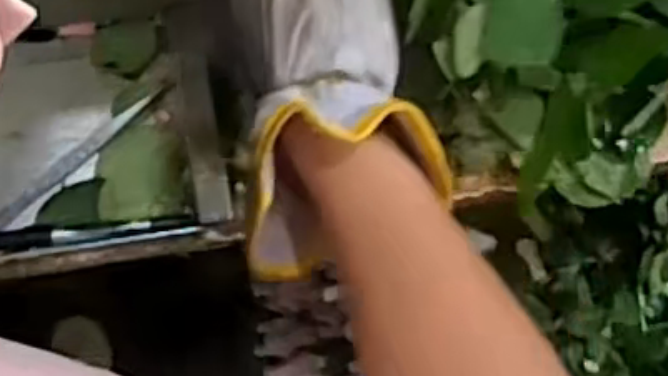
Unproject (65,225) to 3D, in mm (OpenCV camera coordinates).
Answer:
(-159, 22, 576)

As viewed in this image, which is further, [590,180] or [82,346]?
[82,346]

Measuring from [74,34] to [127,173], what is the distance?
0.09 m

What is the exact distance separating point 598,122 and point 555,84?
78 millimetres

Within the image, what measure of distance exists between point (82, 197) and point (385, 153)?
24.5 cm

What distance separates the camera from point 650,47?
57.1 cm

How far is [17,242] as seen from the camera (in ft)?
1.86

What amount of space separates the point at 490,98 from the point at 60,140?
0.26m

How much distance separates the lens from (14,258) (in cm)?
57.3

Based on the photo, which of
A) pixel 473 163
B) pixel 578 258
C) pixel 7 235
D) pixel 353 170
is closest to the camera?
pixel 353 170

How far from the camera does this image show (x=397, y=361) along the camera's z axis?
40.8 cm

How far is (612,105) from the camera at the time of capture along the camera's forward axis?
2.133ft

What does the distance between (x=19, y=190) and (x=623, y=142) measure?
15.13 inches

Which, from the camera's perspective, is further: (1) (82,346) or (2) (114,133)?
(1) (82,346)

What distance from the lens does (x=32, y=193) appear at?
0.57 m

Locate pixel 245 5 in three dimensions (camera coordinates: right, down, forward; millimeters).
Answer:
(-38, -78, 421)

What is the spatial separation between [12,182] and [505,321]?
316mm

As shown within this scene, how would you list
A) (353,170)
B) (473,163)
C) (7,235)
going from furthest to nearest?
(473,163), (7,235), (353,170)

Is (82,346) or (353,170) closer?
(353,170)

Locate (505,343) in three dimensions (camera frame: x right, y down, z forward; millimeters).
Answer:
(67, 61, 396)

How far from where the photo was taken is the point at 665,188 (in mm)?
1175

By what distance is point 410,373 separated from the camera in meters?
0.41

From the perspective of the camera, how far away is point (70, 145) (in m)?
0.58
